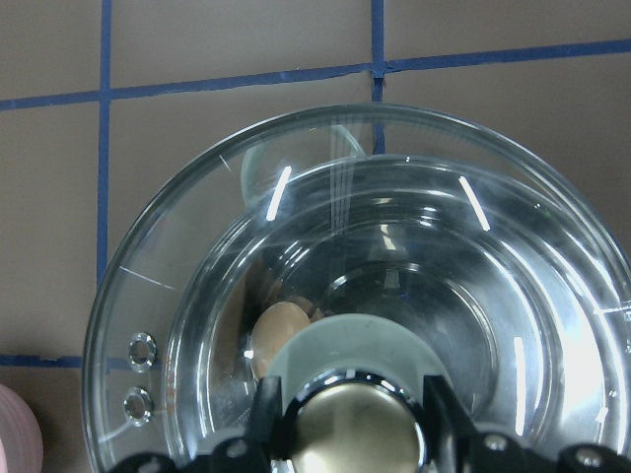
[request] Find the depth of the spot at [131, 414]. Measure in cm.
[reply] Close to 21.9 centimeters.
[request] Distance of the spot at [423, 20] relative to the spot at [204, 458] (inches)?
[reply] The distance is about 14.0 inches.
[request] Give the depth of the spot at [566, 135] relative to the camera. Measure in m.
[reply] Roughly 0.338 meters from the viewpoint.
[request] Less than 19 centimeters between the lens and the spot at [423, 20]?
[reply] No.
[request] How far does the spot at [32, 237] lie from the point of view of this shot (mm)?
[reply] Roughly 417 millimeters from the viewpoint.
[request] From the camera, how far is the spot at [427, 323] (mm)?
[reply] About 288 millimeters from the camera.
